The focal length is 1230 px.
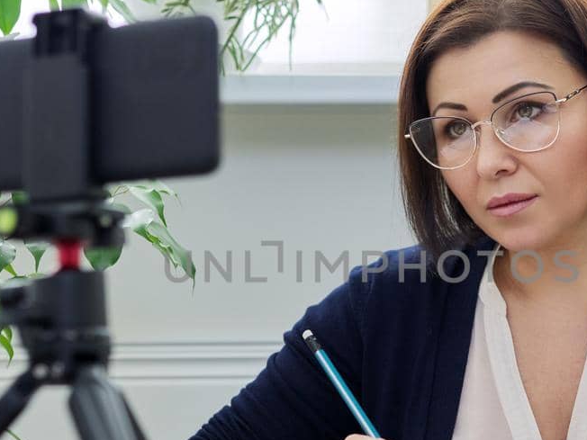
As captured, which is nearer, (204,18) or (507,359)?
(204,18)

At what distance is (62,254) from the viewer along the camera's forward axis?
56cm

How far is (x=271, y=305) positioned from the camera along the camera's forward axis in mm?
1874

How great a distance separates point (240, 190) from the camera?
1.89 metres

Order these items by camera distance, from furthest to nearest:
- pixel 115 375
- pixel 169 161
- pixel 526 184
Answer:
pixel 115 375 → pixel 526 184 → pixel 169 161

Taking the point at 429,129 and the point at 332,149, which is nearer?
the point at 429,129

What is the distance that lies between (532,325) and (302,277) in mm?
503

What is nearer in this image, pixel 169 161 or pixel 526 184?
pixel 169 161

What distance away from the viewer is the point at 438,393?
141cm

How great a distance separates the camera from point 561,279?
58.4 inches

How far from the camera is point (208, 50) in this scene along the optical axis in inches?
20.9

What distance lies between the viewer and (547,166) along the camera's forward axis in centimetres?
138

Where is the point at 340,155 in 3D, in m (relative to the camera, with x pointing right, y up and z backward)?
(0.07, 0.10, -1.91)

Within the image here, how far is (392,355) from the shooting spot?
58.0 inches

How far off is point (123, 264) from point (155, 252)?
0.05m

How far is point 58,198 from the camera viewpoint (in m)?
0.55

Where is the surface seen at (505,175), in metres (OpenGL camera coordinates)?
(0.24, 0.05, -1.38)

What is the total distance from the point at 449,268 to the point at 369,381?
0.62 ft

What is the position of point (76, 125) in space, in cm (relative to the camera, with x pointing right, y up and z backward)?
(-9, 4, -54)

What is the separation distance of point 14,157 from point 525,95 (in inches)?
35.4

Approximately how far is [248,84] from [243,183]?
0.52ft

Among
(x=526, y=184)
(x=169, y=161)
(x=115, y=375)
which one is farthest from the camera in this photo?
(x=115, y=375)

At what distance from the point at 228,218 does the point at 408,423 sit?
1.91ft
